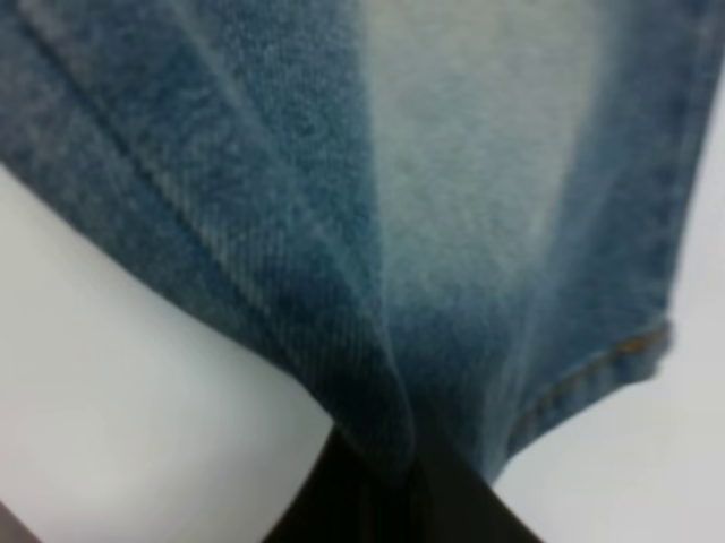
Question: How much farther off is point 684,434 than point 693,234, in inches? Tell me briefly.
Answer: Looks like 1.6 inches.

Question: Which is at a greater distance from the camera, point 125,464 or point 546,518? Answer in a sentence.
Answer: Point 546,518 is farther.

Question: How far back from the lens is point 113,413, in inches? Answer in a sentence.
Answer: I'd estimate 8.5 inches.

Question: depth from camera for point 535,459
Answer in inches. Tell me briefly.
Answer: Depth: 10.4 inches.

